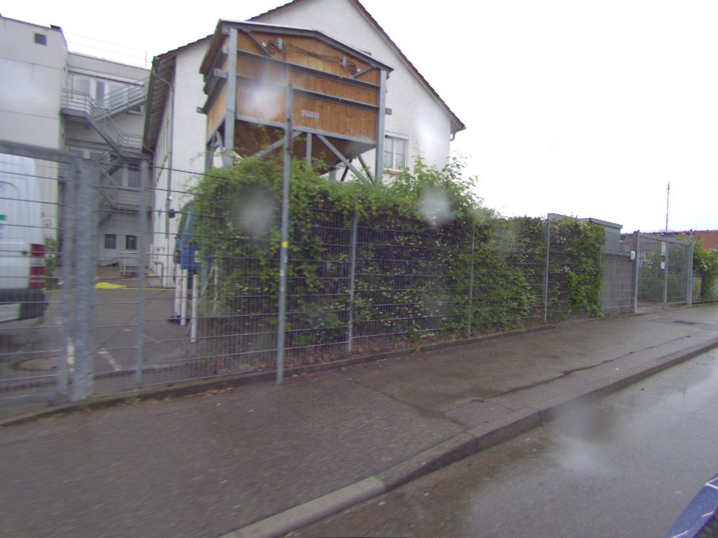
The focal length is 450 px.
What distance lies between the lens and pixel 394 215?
6.24 metres

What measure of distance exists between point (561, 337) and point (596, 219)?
12.2 feet

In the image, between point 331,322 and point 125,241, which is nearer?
point 125,241

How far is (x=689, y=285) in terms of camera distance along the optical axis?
15.6 metres

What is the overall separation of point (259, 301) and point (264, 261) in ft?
1.55

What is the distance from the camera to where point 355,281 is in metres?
5.87

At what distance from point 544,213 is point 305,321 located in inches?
303

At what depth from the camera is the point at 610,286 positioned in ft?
36.6

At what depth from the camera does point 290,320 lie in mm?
5352

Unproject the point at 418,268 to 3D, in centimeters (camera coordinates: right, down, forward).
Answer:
(87, 0, 653)

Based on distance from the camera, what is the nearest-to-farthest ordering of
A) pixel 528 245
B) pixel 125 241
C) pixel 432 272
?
1. pixel 125 241
2. pixel 432 272
3. pixel 528 245

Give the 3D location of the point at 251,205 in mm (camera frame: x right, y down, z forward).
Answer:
(-1212, -690, 5041)

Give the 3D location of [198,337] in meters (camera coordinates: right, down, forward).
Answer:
(-2.50, 1.03, 6.94)

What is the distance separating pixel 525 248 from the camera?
27.9ft

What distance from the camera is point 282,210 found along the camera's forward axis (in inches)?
205

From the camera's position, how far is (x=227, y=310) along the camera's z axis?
15.2 ft

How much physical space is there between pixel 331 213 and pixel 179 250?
1.94 m

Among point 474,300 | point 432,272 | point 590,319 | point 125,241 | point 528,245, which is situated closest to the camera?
point 125,241

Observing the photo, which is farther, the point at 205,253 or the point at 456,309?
the point at 456,309

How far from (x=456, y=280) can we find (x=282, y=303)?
10.3 feet

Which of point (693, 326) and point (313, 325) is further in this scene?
point (693, 326)

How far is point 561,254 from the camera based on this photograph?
9660 millimetres

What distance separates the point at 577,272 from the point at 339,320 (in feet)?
20.4
